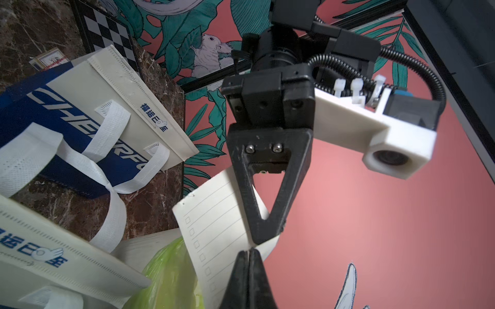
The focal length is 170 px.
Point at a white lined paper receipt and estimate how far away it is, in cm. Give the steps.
Position in the image: (210, 217)
Opposite edges: (187, 249), (248, 229)
Apparent span = √((248 - 187)² + (249 - 229)²) = 64 px
Real span ≈ 4.8 cm
Depth = focal length × real span / apparent span = 170 × 4.8 / 64 = 12.8 cm
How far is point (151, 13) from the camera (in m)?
0.585
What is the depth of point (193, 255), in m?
0.124
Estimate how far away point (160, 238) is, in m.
0.311
